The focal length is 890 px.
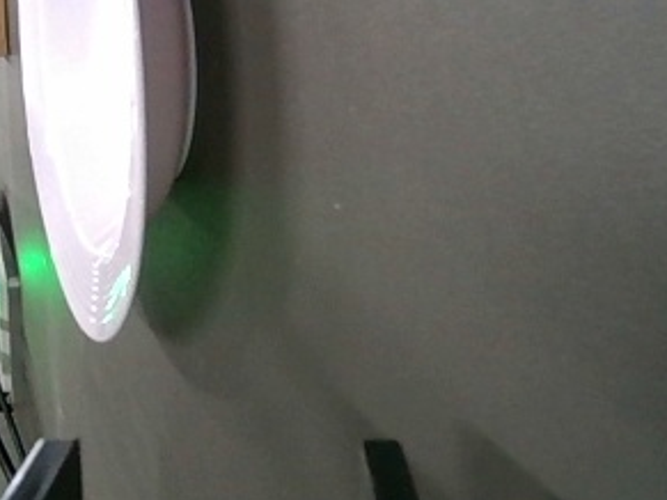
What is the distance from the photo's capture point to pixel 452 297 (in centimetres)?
18.1

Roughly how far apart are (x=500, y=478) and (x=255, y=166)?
0.402 ft

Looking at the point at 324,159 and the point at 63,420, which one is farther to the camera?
the point at 63,420

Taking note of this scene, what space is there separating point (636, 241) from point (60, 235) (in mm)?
299

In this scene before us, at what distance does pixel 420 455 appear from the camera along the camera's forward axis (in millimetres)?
199

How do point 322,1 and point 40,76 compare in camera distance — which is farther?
point 40,76

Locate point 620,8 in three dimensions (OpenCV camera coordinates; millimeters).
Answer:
(42, -36, 132)

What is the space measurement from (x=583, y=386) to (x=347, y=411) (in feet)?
0.290

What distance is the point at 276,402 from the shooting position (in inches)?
10.59

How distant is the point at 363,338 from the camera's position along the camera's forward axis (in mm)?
216

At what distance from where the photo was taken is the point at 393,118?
19.1 cm

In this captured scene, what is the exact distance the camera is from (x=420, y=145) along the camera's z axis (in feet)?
0.600

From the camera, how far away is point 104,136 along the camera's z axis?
37.3cm

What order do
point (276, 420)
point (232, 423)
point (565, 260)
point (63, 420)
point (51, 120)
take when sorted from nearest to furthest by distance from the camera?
point (565, 260) → point (276, 420) → point (232, 423) → point (51, 120) → point (63, 420)

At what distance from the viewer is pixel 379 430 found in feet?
0.702

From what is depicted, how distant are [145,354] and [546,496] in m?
0.271

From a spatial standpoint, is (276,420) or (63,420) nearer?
(276,420)

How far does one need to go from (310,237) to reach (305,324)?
0.025m

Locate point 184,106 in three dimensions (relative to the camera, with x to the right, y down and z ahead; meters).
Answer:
(-0.049, -0.047, 0.286)

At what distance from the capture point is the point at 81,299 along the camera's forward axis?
1.147 feet

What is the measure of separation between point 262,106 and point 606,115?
13.0cm

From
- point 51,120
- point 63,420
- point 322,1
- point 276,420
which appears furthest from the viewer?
point 63,420

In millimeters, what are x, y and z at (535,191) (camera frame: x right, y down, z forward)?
(34, -10, 155)
